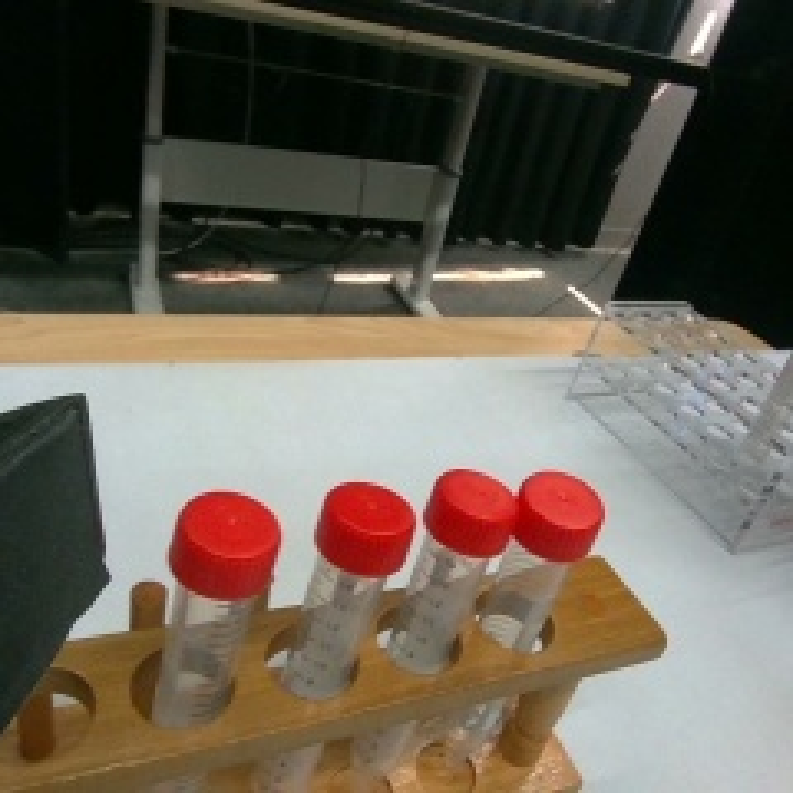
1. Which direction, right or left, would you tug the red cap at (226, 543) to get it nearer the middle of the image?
right
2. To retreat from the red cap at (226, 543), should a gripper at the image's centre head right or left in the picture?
right
